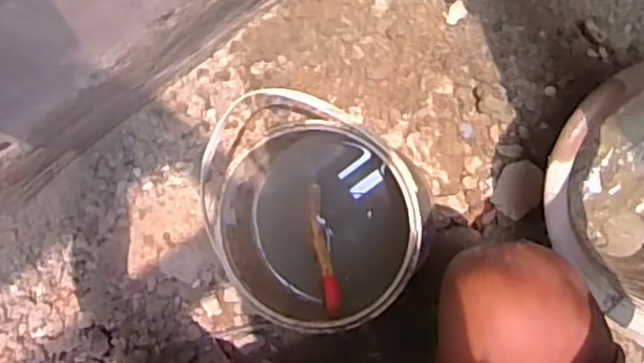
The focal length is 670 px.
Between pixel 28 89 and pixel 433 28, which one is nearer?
pixel 28 89

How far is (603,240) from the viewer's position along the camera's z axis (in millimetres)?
714

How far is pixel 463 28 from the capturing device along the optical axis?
760 mm

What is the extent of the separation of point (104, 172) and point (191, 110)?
0.433 ft

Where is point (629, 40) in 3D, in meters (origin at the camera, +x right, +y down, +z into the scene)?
(0.337, -0.155, 0.732)

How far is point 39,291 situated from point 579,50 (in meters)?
0.698

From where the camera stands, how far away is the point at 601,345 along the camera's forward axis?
1.436ft

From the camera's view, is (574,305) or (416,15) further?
(416,15)

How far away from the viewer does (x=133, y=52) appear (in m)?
0.629

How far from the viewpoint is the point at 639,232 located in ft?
2.327

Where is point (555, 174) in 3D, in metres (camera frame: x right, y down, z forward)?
(0.204, -0.006, 0.584)

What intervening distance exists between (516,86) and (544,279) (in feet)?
1.205

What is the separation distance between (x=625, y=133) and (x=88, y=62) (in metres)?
0.542

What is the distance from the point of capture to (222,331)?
0.769m

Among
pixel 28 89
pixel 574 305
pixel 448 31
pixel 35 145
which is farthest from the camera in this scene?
pixel 448 31

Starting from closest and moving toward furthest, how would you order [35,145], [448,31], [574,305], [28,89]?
1. [574,305]
2. [28,89]
3. [35,145]
4. [448,31]

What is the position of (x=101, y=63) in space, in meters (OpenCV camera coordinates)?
(-0.198, -0.106, 0.601)

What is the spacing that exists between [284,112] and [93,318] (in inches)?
13.13

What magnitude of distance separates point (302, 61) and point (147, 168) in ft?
0.743

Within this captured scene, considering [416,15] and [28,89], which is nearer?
[28,89]

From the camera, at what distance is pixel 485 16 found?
0.758 m

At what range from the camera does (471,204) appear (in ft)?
2.443

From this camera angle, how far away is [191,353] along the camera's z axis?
77.3 cm
